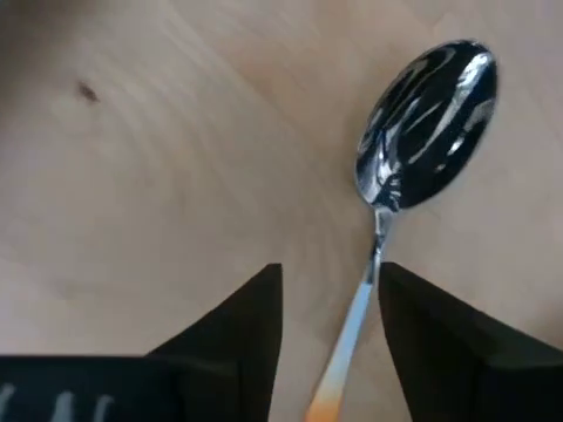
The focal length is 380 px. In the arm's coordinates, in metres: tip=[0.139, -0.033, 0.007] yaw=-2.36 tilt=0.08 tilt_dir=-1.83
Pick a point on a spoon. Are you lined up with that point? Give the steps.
Spoon: pixel (432, 122)
Where the gripper would land: (321, 257)
Gap right in the image ≈ 0.024 m
Gap up in the image ≈ 0.044 m
Image right, in the arm's axes = (cos(yaw), sin(yaw)) = (cos(-2.36), sin(-2.36)) = (-0.710, -0.704)
Image up, in the arm's axes = (-sin(yaw), cos(yaw)) = (0.704, -0.710)
Move = gap right × image right + gap up × image up = 0.024 × (-0.710, -0.704) + 0.044 × (0.704, -0.710) = (0.014, -0.048) m
Goal = tip + move = (0.139, -0.033) + (0.014, -0.048) = (0.153, -0.081) m
Length of the move = √(0.014² + (-0.048)²) = 0.050 m
Lined up (within 0.02 m)? 0.050 ≥ 0.02, so no
